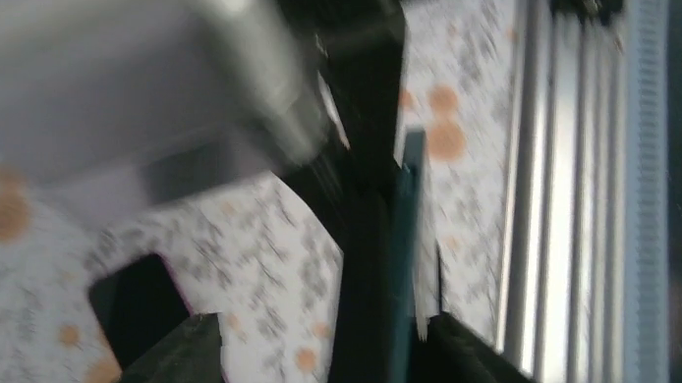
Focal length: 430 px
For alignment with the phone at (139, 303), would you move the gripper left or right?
left
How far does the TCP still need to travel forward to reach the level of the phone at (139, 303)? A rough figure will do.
~20 cm
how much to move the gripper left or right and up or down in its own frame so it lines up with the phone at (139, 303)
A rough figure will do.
15 cm left and 17 cm down
